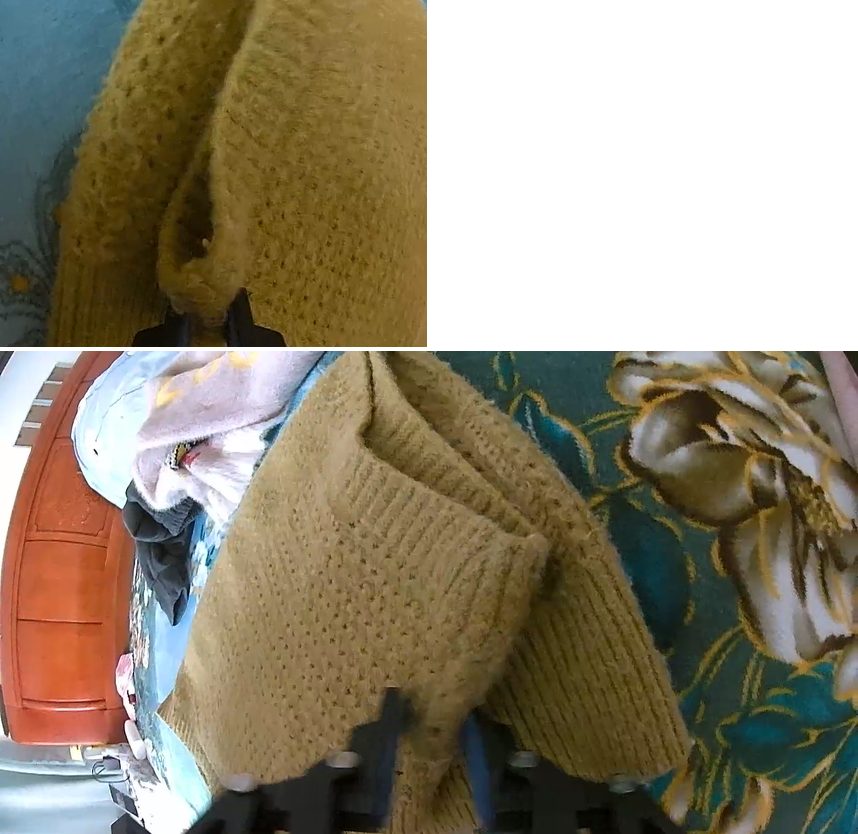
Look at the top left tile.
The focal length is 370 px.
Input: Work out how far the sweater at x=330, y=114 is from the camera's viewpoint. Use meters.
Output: I'd say 0.155 m.
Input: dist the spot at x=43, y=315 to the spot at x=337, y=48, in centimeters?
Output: Straight line: 16.8 cm.
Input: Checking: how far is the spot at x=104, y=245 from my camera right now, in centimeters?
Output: The spot at x=104, y=245 sits about 12.2 cm away.
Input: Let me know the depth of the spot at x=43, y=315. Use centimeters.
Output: 12.3 cm from the camera.
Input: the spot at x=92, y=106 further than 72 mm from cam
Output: Yes
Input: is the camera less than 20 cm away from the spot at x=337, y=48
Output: Yes
